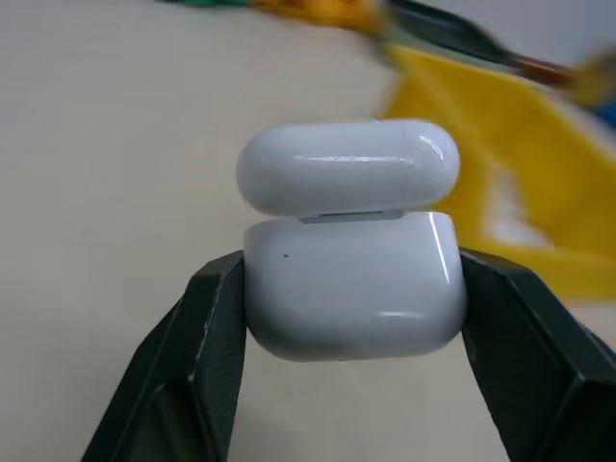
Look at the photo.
Give the 3D distance separating the spot at 350,19 and the spot at 369,300.
(1) 53 cm
(2) 75 cm
(3) 150 cm
(4) 106 cm
Answer: 1
Let me know whether the spot at 388,254 is farther from the camera than 17 cm.
(1) Yes
(2) No
Answer: 2
What depth does the camera see the spot at 350,19 at?
(1) 274 cm
(2) 51 cm
(3) 90 cm
(4) 157 cm
Answer: 2
how far between the spot at 534,280 and the spot at 304,310
(1) 5 cm
(2) 1 cm
(3) 2 cm
Answer: 1
Quick one: depth of the spot at 298,291?
(1) 8 cm
(2) 2 cm
(3) 4 cm
(4) 1 cm
Answer: 1
If I drew a straight line from the spot at 403,334 to the spot at 388,254, how long would it be?
(1) 2 cm
(2) 3 cm
Answer: 1
how far away is the spot at 369,300 from the camera in this shot
(1) 2 cm
(2) 17 cm
(3) 4 cm
(4) 8 cm
Answer: 4
